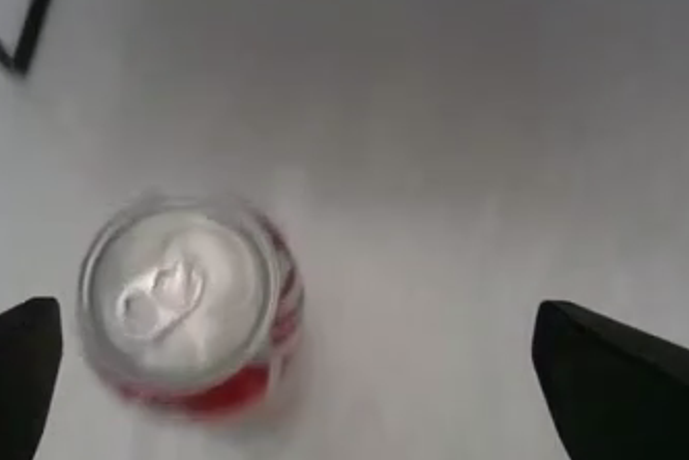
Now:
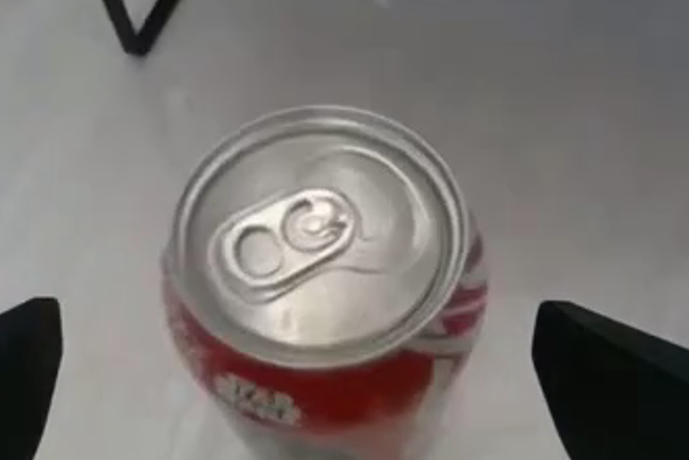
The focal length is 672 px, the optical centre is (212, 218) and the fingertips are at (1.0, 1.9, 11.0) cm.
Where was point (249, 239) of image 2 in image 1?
[133, 303]
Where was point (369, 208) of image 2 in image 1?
[210, 271]
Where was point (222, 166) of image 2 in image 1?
[108, 241]
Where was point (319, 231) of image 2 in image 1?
[179, 292]
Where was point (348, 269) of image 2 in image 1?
[203, 315]
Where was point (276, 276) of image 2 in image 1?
[155, 328]
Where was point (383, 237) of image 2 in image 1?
[222, 290]
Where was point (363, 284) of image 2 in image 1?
[214, 324]
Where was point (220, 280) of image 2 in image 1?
[117, 335]
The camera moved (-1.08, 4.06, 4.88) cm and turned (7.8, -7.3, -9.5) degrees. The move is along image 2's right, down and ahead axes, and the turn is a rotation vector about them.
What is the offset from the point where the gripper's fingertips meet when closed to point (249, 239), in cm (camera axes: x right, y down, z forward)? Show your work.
Same point in image 1: (133, 303)
Lens distortion: small
Corrected for the turn = (133, 303) rotated by (-7.8, 7.3, 9.5) degrees = (197, 389)
Shift in y = 389 - 239 = 150 px
Pixels from centre = 389 - 218 = 171 px
Depth = (focal length * move down - pixels from centre * move ahead) / shift = (672 * 4.06 - 171 * 4.88) / 150 = (2728.32 - 834.48) / 150 = 1893.84 / 150 = 12.6 cm
Right of the camera = (x - centre x) * depth / focal length = (249 - 212) * 12.6 / 672 = 0.7 cm
Down from the camera = (y - centre y) * depth / focal length = (239 - 218) * 12.6 / 672 = 0.4 cm
Offset = (right, down, depth) - fingertips = (0.7, 0.4, 12.6) - (1.0, 1.9, 11.0) = (-0.3, -1.5, 1.6) cm
Between the fingers? no
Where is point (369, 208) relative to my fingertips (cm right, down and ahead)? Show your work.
Same point in image 1: (210, 271)
Lens distortion: small
Corrected for the turn = (210, 271) rotated by (-7.8, 7.3, 9.5) degrees = (280, 371)
Shift in y = 371 - 208 = 163 px
Pixels from centre = 371 - 218 = 153 px
Depth = (focal length * move down - pixels from centre * move ahead) / shift = (672 * 4.06 - 153 * 4.88) / 163 = (2728.32 - 746.64) / 163 = 1981.68 / 163 = 12.2 cm
Right of the camera = (x - centre x) * depth / focal length = (369 - 212) * 12.2 / 672 = 2.9 cm
Down from the camera = (y - centre y) * depth / focal length = (208 - 218) * 12.2 / 672 = -0.2 cm
Offset = (right, down, depth) - fingertips = (2.9, -0.2, 12.2) - (1.0, 1.9, 11.0) = (1.9, -2.1, 1.2) cm
Between the fingers? no
